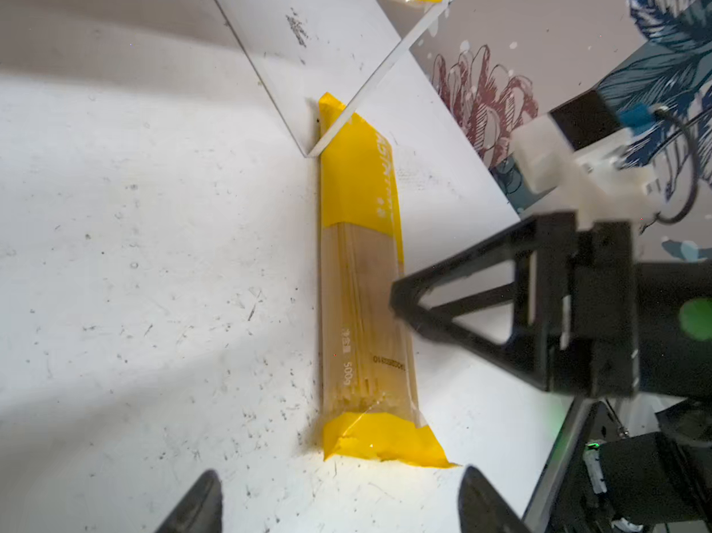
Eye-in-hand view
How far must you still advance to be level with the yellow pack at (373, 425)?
0.089 meters forward.
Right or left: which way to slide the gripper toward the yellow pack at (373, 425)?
Right, I think.
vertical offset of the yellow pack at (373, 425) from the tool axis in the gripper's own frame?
It's 0.080 meters down.
